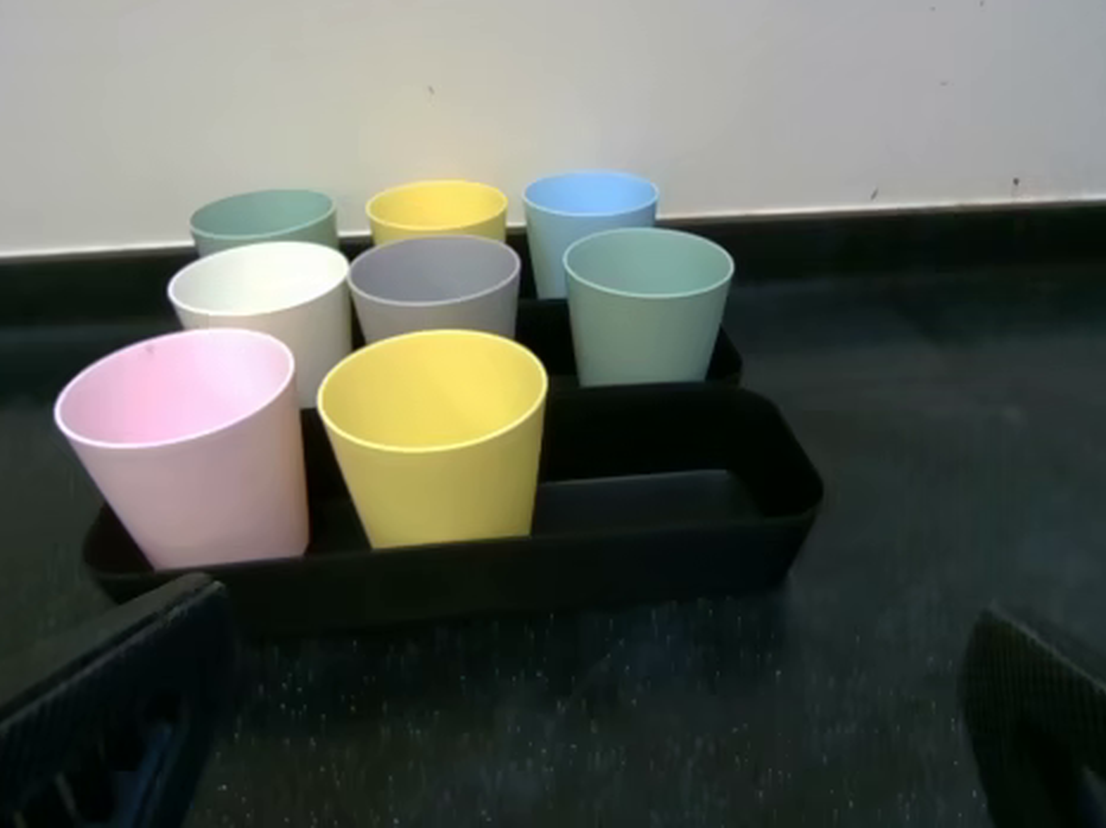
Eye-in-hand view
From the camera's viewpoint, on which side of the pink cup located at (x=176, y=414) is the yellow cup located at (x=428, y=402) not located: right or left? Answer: left
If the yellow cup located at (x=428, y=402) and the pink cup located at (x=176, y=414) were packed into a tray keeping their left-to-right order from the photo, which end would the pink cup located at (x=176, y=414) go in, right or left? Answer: left
